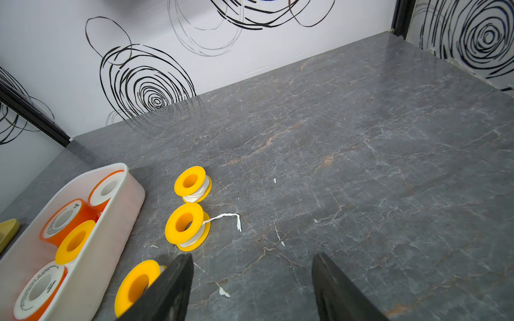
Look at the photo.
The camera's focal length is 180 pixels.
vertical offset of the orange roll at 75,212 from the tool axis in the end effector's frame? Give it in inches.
The gripper's vertical error to the orange roll at 75,212, expressed in its own frame, is 4.7 in down.
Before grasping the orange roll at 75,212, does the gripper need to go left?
Yes
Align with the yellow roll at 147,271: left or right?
Left, I think.
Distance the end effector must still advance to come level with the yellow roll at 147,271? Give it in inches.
3.1 in from the fingertips.
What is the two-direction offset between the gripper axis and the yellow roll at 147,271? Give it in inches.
The gripper should go 5.2 in to the left and 5.0 in down.
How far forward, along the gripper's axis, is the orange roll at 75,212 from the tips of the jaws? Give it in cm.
It's 16.6 cm.
